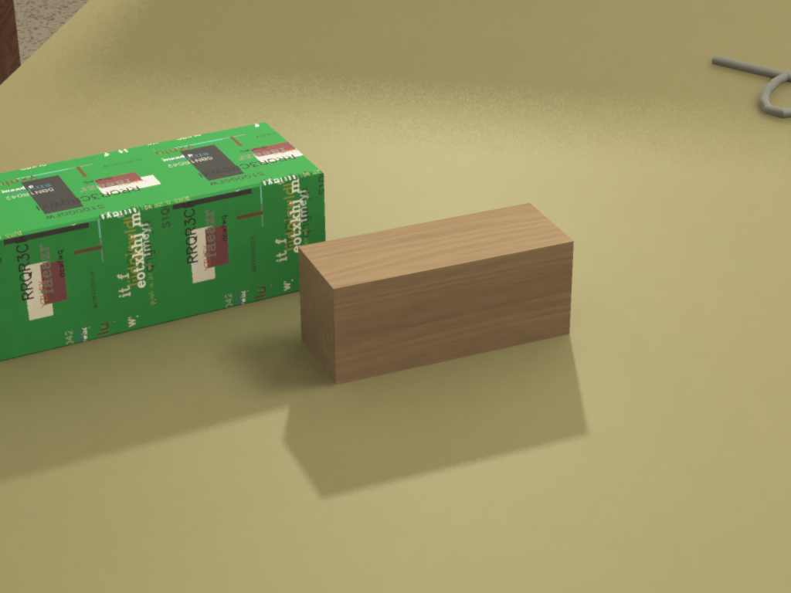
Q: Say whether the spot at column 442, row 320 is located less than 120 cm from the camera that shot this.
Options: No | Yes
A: Yes
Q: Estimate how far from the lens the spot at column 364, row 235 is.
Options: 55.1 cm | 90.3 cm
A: 55.1 cm
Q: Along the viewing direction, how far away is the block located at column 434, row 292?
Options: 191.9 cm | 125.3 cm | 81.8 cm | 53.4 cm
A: 53.4 cm
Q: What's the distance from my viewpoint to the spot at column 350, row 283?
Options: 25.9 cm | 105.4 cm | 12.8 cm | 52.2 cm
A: 52.2 cm
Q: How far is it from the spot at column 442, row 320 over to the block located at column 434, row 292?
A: 1.0 cm
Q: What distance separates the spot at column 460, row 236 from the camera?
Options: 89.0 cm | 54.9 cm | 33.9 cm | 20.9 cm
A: 54.9 cm
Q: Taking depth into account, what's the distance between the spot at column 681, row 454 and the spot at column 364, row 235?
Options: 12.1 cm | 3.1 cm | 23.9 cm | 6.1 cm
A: 12.1 cm
